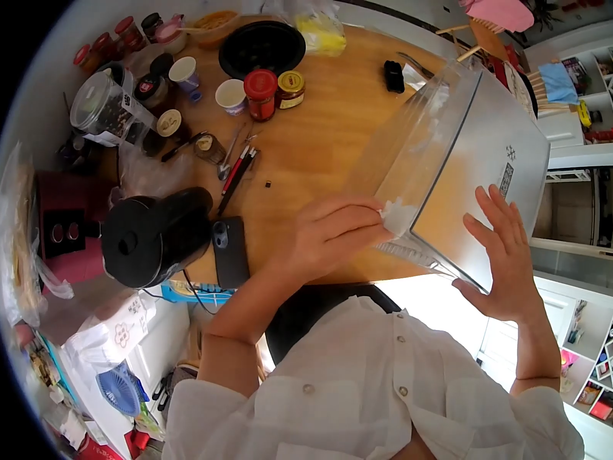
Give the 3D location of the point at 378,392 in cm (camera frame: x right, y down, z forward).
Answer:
(6.2, 15.5, 17.7)

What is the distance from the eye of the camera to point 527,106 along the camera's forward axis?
3.444 feet

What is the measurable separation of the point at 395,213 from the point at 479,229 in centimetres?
9.1

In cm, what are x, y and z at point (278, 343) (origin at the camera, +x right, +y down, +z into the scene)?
(-7.2, 25.8, 49.5)

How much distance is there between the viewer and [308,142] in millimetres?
538

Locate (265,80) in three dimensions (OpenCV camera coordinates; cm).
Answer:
(-8.7, -27.6, 37.2)

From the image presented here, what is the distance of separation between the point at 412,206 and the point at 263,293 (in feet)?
0.65

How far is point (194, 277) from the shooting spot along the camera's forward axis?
52.5cm

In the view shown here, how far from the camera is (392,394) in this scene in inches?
6.86

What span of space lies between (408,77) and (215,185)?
637 millimetres

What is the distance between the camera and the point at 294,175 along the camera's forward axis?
54.5 cm

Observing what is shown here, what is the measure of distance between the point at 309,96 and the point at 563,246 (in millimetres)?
2528

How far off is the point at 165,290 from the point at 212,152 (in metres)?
0.58

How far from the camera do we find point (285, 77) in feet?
1.43

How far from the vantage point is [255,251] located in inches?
21.83

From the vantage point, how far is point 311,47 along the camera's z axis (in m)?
0.47

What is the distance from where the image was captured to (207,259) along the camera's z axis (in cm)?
52.6
